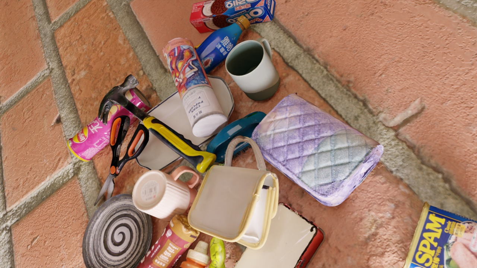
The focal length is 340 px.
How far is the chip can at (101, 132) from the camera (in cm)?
83.9
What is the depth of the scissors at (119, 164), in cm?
77.5
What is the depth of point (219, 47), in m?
0.76
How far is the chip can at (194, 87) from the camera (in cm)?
69.5
